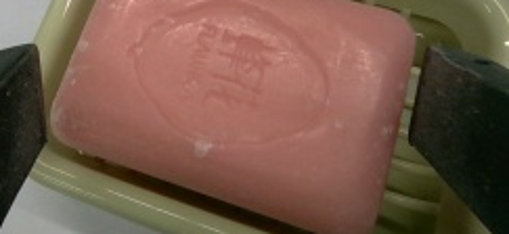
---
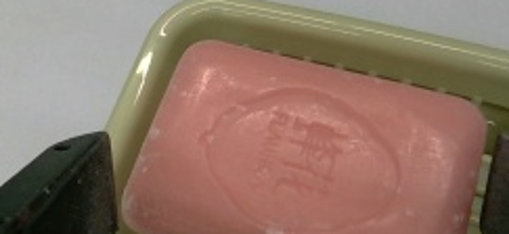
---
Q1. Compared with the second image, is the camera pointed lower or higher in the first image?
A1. Lower

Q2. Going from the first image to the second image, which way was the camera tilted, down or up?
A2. Up

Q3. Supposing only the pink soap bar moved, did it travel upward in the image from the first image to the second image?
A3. No

